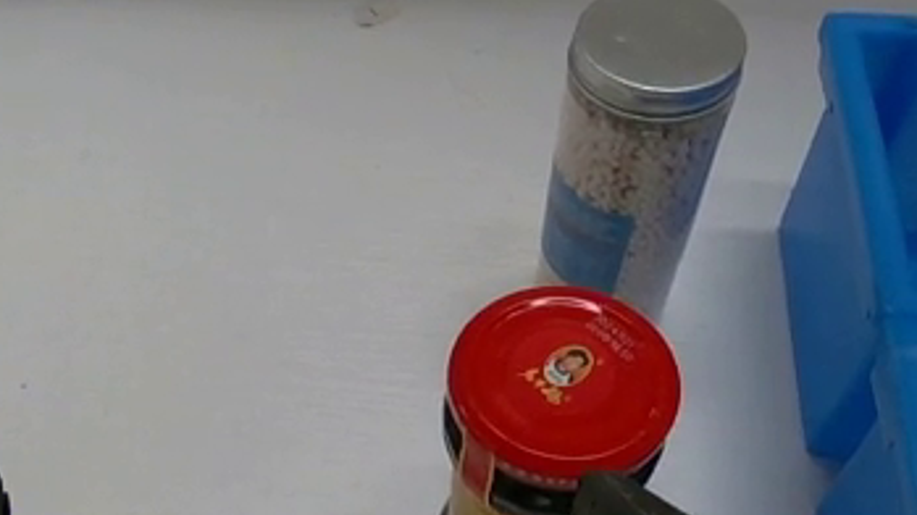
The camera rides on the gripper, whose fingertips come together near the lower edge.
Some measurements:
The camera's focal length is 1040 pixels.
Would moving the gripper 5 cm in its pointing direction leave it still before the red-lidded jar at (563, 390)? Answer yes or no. Yes
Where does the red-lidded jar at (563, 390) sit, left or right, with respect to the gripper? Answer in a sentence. Relative to my fingers, the red-lidded jar at (563, 390) is on my right.
